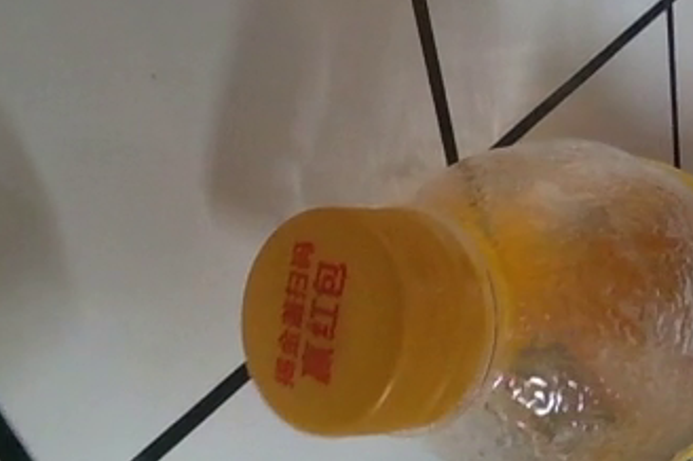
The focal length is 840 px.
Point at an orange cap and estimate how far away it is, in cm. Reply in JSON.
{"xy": [368, 303], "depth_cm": 10.1}
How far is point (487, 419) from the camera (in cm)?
12.2
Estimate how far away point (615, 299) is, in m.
0.12
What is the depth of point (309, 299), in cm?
10.6
